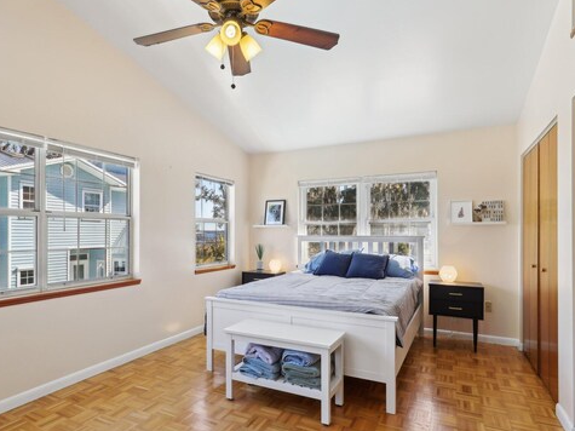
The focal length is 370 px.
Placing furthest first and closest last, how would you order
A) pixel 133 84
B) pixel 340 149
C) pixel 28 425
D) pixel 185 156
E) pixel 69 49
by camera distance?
pixel 340 149 → pixel 185 156 → pixel 133 84 → pixel 69 49 → pixel 28 425

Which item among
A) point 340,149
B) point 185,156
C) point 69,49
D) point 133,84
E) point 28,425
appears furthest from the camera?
point 340,149

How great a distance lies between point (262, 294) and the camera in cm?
314

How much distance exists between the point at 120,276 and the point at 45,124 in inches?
59.8

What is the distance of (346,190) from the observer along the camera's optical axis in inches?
199

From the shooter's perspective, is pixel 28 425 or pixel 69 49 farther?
pixel 69 49

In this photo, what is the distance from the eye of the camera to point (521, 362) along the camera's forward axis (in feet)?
11.8

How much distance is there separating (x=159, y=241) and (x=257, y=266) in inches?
75.2

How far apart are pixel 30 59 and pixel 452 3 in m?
3.06

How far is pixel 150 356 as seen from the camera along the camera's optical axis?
3.51m

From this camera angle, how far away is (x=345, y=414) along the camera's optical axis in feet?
8.23

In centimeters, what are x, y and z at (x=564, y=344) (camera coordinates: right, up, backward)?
(173, -81, -242)

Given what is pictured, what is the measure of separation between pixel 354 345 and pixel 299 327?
419 millimetres

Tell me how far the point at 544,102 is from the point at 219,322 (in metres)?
3.17

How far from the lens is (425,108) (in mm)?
4033

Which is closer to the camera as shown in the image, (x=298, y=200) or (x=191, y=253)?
(x=191, y=253)

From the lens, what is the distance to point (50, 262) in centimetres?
284

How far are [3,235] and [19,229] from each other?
4.9 inches

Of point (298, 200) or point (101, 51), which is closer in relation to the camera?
point (101, 51)

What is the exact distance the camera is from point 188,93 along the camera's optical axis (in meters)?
4.03

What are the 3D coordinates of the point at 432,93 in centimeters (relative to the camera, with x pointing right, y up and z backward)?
(141, 119, -377)

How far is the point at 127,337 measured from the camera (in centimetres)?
338

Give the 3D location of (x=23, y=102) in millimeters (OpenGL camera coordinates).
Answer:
(-1956, 837, -2597)
